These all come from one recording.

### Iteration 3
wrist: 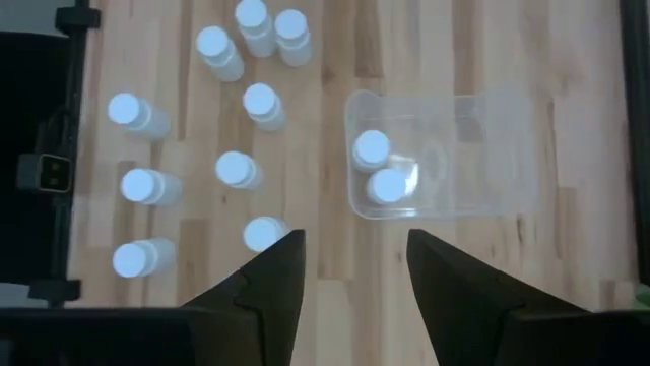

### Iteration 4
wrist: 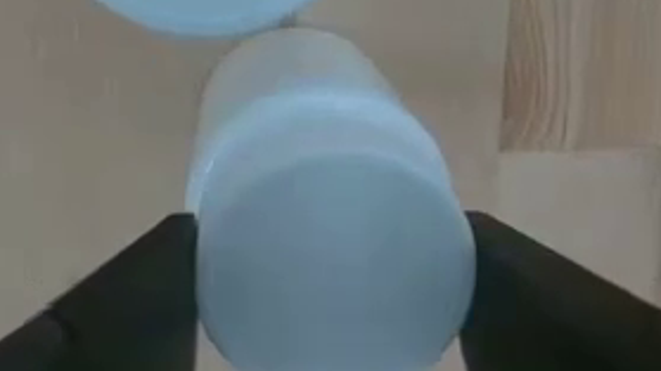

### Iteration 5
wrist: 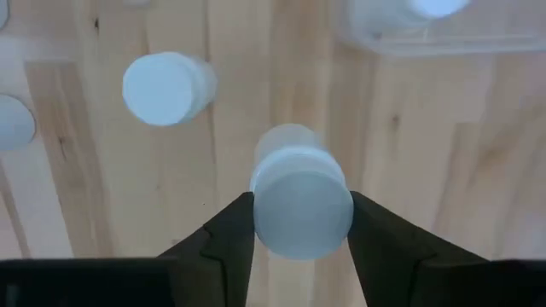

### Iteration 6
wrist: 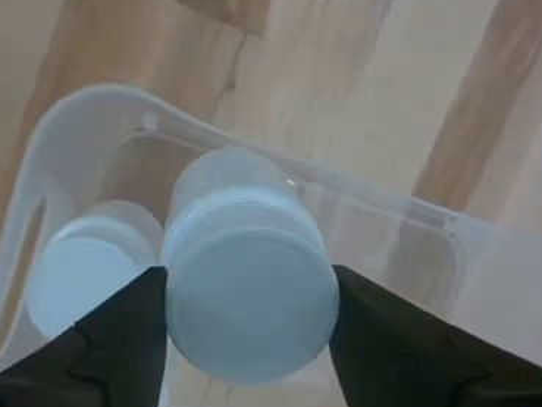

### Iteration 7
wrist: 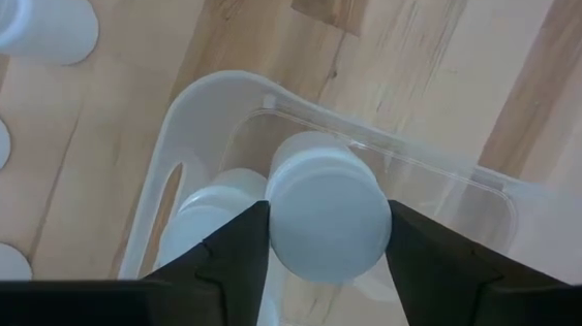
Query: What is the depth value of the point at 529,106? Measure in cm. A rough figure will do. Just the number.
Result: 19
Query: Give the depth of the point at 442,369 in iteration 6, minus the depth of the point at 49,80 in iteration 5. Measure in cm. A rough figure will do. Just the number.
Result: -14
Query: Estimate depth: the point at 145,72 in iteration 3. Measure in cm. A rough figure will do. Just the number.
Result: 44
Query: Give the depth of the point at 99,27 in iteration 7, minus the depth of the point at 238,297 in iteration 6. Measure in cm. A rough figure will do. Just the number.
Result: 8
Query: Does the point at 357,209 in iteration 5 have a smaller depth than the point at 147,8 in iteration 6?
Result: yes
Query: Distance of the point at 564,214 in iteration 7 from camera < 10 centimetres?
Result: no
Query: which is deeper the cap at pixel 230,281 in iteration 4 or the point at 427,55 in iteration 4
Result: point at 427,55 in iteration 4
